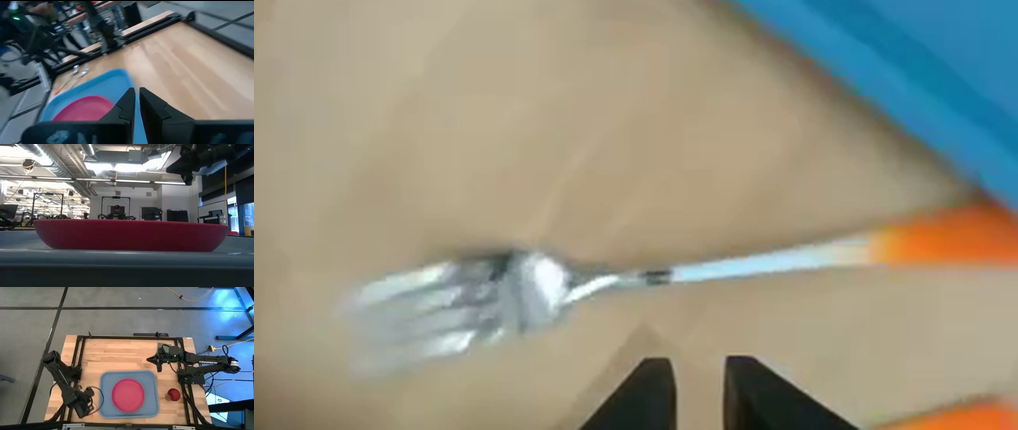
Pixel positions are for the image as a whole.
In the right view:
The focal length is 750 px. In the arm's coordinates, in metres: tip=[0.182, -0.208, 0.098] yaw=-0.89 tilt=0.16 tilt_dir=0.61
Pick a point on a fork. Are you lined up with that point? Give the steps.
Fork: pixel (562, 277)
Spot straight below the gripper: (646, 248)
Gap right in the image ≈ -0.026 m
Gap up in the image ≈ -0.010 m
Image right, in the arm's axes = (cos(yaw), sin(yaw)) = (cos(-0.89), sin(-0.89)) = (0.629, -0.777)
Image up, in the arm's axes = (-sin(yaw), cos(yaw)) = (0.777, 0.629)
Move = gap right * image right + gap up * image up = -0.026 * (0.629, -0.777) + (-0.010) * (0.777, 0.629) = (-0.024, 0.014) m
New position = tip + move = (0.182, -0.208) + (-0.024, 0.014) = (0.158, -0.194) m
Length of the move = sqrt((-0.024)^2 + 0.014^2) = 0.028 m
Lined up (within 0.02 m)? 0.028 >= 0.02, so no
